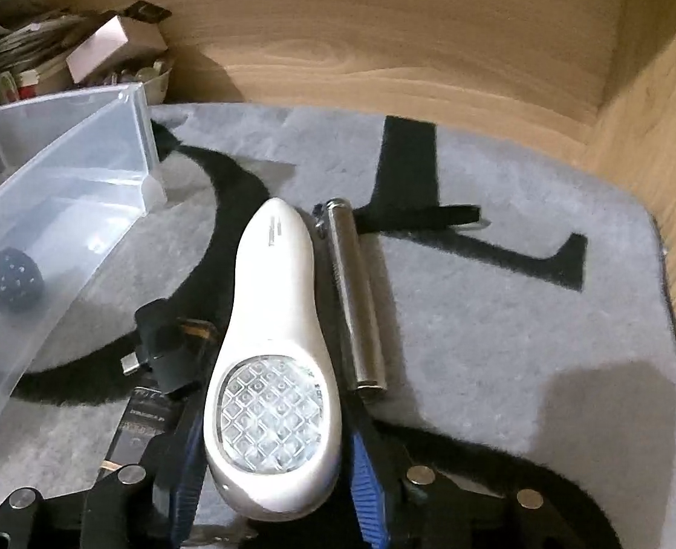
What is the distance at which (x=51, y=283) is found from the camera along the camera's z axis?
0.131m

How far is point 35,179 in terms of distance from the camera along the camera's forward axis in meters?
0.107

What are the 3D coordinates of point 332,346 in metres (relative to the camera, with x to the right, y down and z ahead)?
(-0.002, 0.027, 0.143)

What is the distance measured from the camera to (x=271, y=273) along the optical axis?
0.426 feet

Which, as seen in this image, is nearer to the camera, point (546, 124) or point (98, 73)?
point (98, 73)

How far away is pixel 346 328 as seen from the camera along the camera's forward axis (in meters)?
0.144

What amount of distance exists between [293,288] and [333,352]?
0.105ft

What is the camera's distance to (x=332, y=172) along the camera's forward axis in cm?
23.3

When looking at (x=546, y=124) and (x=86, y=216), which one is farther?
(x=546, y=124)

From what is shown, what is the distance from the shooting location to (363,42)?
293 mm

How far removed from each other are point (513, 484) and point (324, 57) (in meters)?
0.346

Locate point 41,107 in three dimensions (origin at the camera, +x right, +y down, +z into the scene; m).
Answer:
(-0.174, -0.112, 0.159)

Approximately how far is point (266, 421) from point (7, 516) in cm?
6.6

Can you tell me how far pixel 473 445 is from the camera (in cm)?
12.1

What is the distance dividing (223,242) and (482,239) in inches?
5.56

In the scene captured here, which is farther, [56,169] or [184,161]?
[184,161]

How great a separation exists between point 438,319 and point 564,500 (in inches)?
3.77

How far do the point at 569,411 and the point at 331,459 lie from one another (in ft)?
0.374

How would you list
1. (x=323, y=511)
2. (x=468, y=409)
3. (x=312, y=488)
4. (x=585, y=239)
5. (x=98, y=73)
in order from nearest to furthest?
1. (x=312, y=488)
2. (x=323, y=511)
3. (x=468, y=409)
4. (x=585, y=239)
5. (x=98, y=73)

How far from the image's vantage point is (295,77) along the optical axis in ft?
1.065

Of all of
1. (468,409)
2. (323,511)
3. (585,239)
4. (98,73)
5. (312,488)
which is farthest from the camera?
(98,73)

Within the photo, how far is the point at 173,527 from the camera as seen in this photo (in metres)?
0.054

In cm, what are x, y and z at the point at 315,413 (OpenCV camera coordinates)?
(-0.5, 3.5, 8.9)
